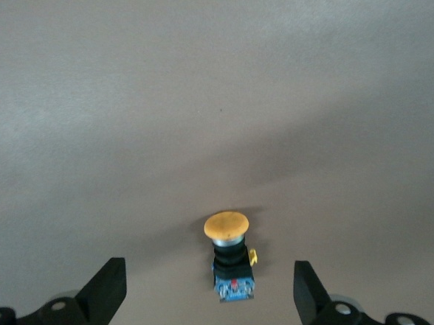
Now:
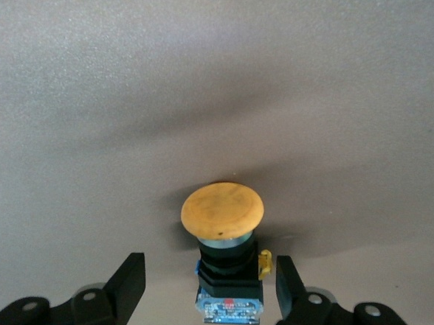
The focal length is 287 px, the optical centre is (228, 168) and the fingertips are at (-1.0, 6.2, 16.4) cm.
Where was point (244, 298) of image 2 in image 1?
[243, 278]
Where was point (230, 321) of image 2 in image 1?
[236, 298]
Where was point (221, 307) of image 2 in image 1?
[230, 288]
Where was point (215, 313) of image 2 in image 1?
[226, 293]
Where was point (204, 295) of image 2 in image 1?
[218, 280]
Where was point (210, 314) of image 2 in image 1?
[223, 294]
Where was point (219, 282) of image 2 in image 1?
[228, 269]
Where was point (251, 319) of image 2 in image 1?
[248, 294]
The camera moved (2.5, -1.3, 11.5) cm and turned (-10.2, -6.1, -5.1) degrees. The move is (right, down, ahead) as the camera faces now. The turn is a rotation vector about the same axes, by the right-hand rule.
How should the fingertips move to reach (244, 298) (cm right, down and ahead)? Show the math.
Match in image 1: (243, 278)
Lens distortion: small
Without the rotation = (243, 278) rotated by (10.2, 6.1, 5.1) degrees = (265, 226)
Shift in y = 226 − 298 = -72 px
Pixels from centre = 226 − 168 = 58 px
Depth = (focal length × move down − pixels from centre × move ahead) ÷ shift = (287 × (-1.3) − 58 × 11.5) ÷ (-72) = (-373.1 − 667) ÷ (-72) = -1040.1 ÷ (-72) = 14.4 cm
Right of the camera = (x − centre x) × depth ÷ focal length = (244 − 228) × 14.4 ÷ 287 = 0.8 cm
Down from the camera = (y − centre y) × depth ÷ focal length = (298 − 168) × 14.4 ÷ 287 = 6.5 cm
Offset = (right, down, depth) − fingertips = (0.8, 6.5, 14.4) − (-1.0, 6.2, 16.4) = (1.8, 0.3, -2.0) cm
Would the fingertips close on that exact spot? yes
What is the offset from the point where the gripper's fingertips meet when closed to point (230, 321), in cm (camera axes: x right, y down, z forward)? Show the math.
Match in image 1: (236, 298)
Lens distortion: small
Without the rotation = (236, 298) rotated by (10.2, 6.1, 5.1) degrees = (257, 243)
Shift in y = 243 − 321 = -78 px
Pixels from centre = 243 − 168 = 75 px
Depth = (focal length × move down − pixels from centre × move ahead) ÷ shift = (287 × (-1.3) − 75 × 11.5) ÷ (-78) = (-373.1 − 862.5) ÷ (-78) = -1235.6 ÷ (-78) = 15.8 cm
Right of the camera = (x − centre x) × depth ÷ focal length = (230 − 228) × 15.8 ÷ 287 = 0.1 cm
Down from the camera = (y − centre y) × depth ÷ focal length = (321 − 168) × 15.8 ÷ 287 = 8.4 cm
Offset = (right, down, depth) − fingertips = (0.1, 8.4, 15.8) − (-1.0, 6.2, 16.4) = (1.1, 2.2, -0.6) cm
Would the fingertips close on that exact spot? no
